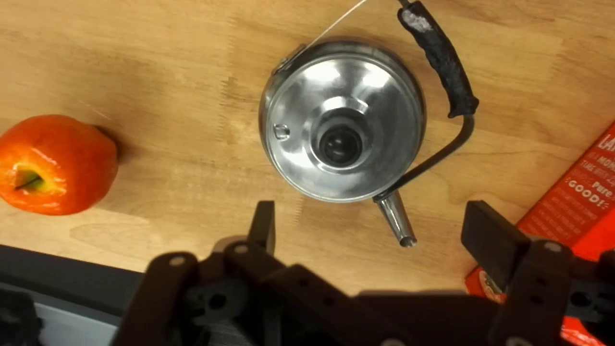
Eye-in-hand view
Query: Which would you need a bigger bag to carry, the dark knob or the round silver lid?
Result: The round silver lid
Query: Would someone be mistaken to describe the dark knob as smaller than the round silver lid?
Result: No
